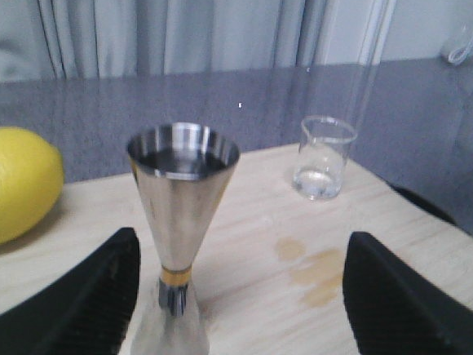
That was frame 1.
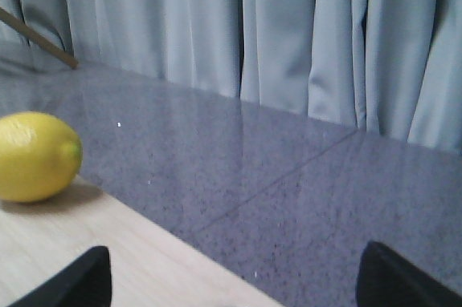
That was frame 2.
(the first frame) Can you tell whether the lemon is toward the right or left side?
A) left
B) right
A
